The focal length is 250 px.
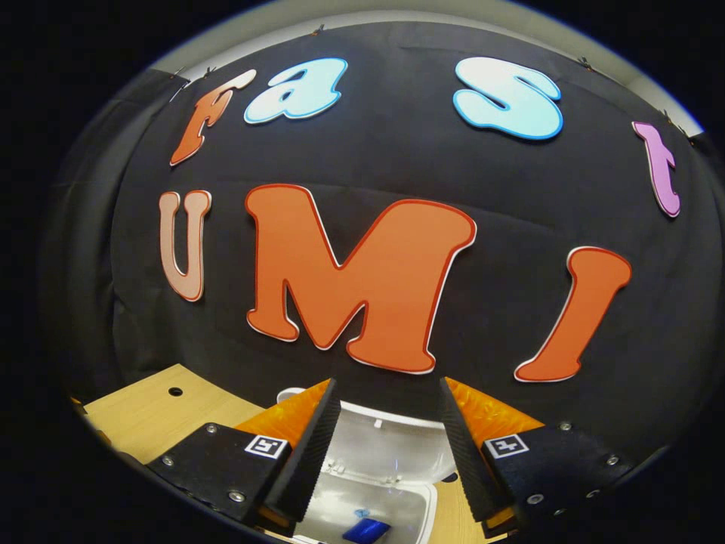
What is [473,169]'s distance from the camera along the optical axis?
0.899 ft

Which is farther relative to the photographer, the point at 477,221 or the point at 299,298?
the point at 299,298

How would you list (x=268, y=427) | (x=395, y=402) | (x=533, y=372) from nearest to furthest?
(x=268, y=427) < (x=533, y=372) < (x=395, y=402)

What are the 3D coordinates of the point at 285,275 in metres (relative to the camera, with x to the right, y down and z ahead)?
(-0.126, 0.006, 0.383)

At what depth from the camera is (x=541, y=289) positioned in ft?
0.913

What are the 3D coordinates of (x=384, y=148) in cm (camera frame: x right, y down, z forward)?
(2.6, -19.7, 30.1)

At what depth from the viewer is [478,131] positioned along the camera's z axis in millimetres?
258

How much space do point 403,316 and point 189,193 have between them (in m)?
0.551

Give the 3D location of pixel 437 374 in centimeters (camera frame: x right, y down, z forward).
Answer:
(12.1, 19.3, 35.5)

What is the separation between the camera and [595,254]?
0.236 metres

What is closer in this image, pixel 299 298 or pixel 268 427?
pixel 268 427

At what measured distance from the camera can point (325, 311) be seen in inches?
14.88

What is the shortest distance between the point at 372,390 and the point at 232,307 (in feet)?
1.101

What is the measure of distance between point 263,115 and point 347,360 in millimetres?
539

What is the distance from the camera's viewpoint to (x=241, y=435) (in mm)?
66

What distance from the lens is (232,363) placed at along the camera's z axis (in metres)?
0.509

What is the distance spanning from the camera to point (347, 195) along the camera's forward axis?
0.329 metres

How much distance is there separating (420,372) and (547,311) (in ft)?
0.764

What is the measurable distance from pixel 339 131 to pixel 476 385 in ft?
1.711

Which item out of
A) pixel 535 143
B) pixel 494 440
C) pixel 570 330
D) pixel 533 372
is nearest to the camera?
pixel 494 440

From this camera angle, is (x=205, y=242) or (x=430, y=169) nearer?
(x=430, y=169)

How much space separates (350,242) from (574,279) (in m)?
0.343

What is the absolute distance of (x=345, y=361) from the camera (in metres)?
0.395
